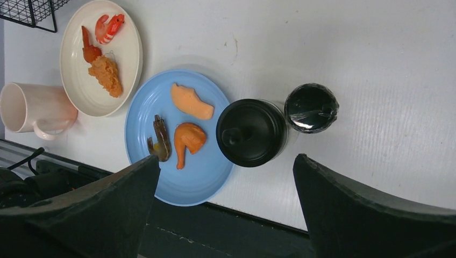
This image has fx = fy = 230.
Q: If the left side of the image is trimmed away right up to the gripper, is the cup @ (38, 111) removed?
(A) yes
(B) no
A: A
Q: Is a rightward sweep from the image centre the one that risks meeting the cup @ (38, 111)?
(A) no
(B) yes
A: A
